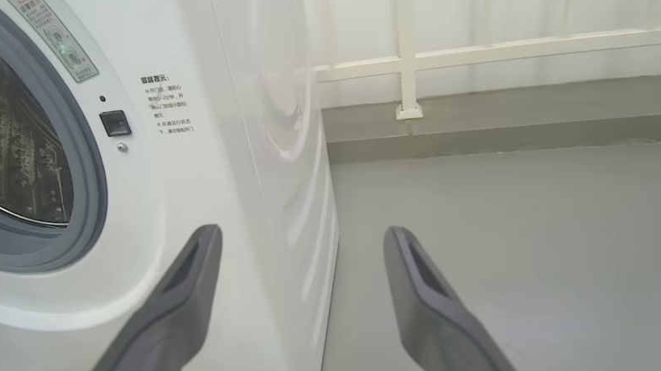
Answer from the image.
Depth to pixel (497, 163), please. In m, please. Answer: I'd say 1.121 meters.
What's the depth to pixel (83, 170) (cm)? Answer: The camera is 36.5 centimeters from pixel (83, 170).
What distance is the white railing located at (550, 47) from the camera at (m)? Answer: Approximately 1.150 meters.
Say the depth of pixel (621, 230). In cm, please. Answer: It's about 84.1 centimeters away.
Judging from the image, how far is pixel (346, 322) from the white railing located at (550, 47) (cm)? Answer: Close to 91.8 centimeters.
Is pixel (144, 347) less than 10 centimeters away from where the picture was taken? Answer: Yep
